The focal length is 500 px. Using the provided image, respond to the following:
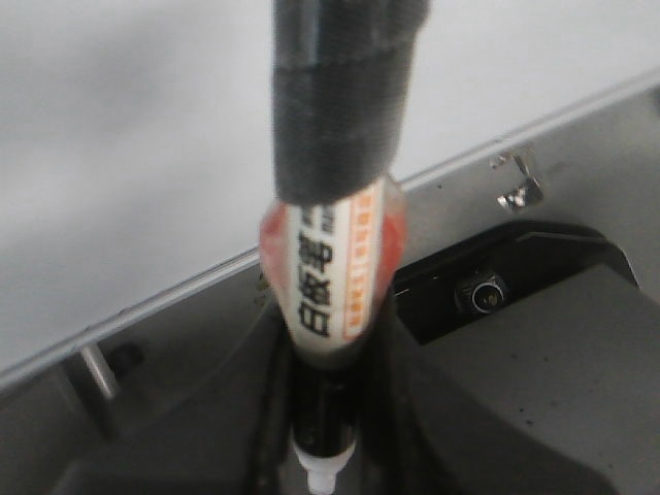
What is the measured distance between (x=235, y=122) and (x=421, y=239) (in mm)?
845

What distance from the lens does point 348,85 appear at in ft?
0.21

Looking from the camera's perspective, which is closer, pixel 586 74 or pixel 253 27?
pixel 253 27

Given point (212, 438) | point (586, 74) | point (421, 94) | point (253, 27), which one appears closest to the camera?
point (212, 438)

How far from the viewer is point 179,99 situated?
0.19 meters

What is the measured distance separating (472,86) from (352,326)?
0.18 metres

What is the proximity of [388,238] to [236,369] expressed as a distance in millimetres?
35

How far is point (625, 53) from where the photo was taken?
0.25 meters

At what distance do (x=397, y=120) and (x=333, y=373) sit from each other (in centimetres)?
5.1

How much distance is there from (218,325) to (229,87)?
85.7 cm

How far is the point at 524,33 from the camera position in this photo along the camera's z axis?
0.22 metres

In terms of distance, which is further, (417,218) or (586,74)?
(417,218)

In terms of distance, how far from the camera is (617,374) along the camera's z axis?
2.036ft

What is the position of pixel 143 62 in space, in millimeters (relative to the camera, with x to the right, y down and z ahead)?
(-65, -56, 177)

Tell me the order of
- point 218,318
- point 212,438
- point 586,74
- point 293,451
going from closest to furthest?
1. point 212,438
2. point 293,451
3. point 586,74
4. point 218,318

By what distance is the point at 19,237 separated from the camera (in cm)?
22.6

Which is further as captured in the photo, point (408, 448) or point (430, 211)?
point (430, 211)

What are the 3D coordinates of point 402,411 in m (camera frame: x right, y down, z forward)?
(0.011, 0.029, 0.078)

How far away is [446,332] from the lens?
2.829 feet

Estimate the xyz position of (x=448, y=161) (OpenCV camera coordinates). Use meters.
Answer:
(0.066, -0.036, 0.287)

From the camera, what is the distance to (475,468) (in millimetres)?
65

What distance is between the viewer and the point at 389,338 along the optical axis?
0.10 meters

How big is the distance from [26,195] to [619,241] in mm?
1090
